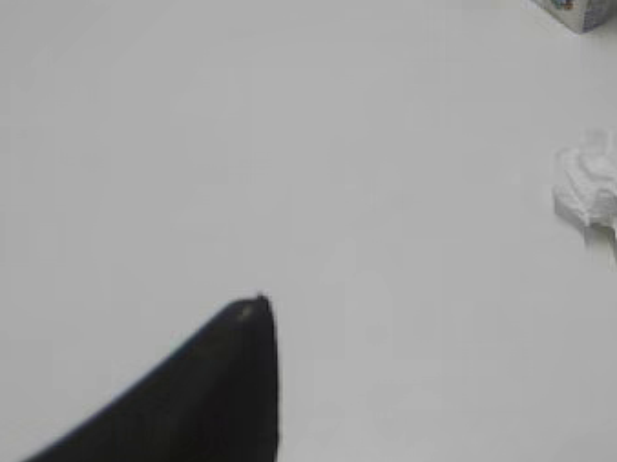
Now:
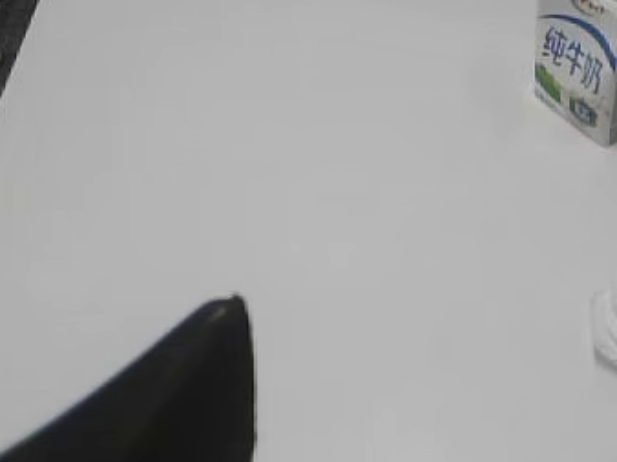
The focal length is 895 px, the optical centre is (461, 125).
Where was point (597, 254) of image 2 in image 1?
[564, 123]
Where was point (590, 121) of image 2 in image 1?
[566, 3]
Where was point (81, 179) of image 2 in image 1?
[41, 19]
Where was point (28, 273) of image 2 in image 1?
out of view
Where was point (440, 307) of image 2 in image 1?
[402, 157]
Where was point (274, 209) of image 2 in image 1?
[240, 60]
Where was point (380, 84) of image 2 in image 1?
out of view
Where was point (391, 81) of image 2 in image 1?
out of view
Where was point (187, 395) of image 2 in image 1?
on the gripper
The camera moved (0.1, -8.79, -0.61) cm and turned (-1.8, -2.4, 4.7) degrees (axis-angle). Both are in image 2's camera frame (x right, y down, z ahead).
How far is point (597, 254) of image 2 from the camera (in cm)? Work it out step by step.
Same point in image 1: (564, 123)
Lens distortion: small
Without the rotation = (564, 123) rotated by (1.8, 2.4, -4.7) degrees = (601, 85)
Shift in y = 85 − 254 = -169 px
Pixels from centre = 85 − 125 = -40 px
Depth = (focal length × move down − pixels from centre × move ahead) / shift = (895 × (-8.79) − (-40) × (-0.61)) / (-169) = (-7867.05 − 24.4) / (-169) = -7891.45 / (-169) = 46.7 cm
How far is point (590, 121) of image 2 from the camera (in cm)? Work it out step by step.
Same point in image 1: (566, 3)
Lens distortion: small
Without the rotation = (566, 3) rotated by (1.8, 2.4, -4.7) degrees = (593, -36)
Shift in y = -36 − 121 = -157 px
Pixels from centre = -36 − 125 = -161 px
Depth = (focal length × move down − pixels from centre × move ahead) / shift = (895 × (-8.79) − (-161) × (-0.61)) / (-157) = (-7867.05 − 98.21) / (-157) = -7965.26 / (-157) = 50.7 cm
